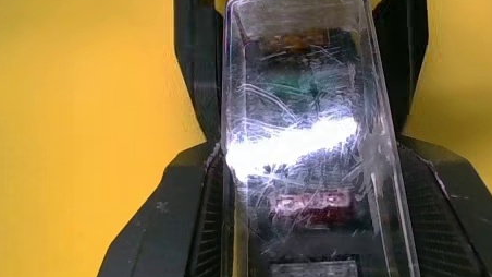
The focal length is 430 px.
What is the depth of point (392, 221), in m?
0.082
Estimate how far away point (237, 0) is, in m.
0.108
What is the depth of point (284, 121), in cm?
9.6
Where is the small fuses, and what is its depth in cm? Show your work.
Position in the image: (316, 273)
Edges: (270, 275), (357, 271)
Size in the image = sqrt((357 - 270)^2 + (275 - 271)^2) = 87 px
True size ≈ 1.6 cm
Distance from the camera = focal length * true size / size in the image = 430 * 1.6 / 87 = 7.9 cm
